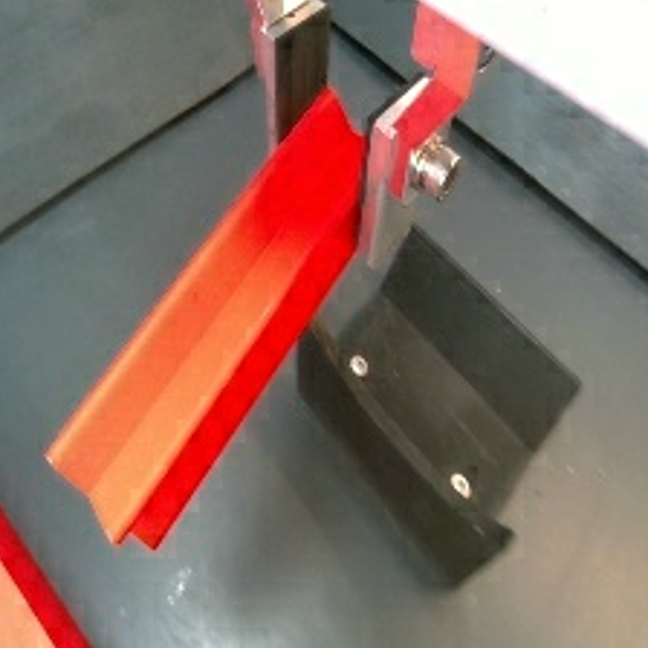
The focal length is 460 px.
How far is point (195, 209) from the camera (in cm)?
34.5
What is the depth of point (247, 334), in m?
0.12
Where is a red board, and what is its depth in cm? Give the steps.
Location: (146, 435)
Opposite edges: (175, 282), (280, 358)
Size in pixels = sqrt((280 - 175)**2 + (358 - 282)**2) = 130 px
Physical size ~ 3.5 cm
Distance = focal length * physical size / size in pixels = 460 * 3.5 / 130 = 12.4 cm
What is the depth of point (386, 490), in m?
0.25
